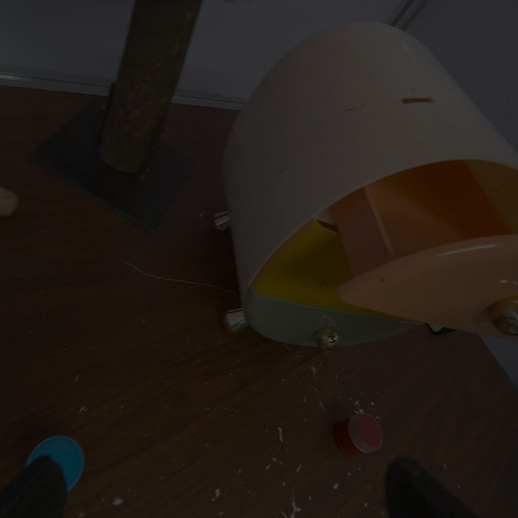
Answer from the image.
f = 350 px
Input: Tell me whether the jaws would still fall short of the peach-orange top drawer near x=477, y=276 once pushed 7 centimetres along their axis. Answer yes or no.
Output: Yes.
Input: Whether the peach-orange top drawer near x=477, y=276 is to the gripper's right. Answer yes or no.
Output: Yes.
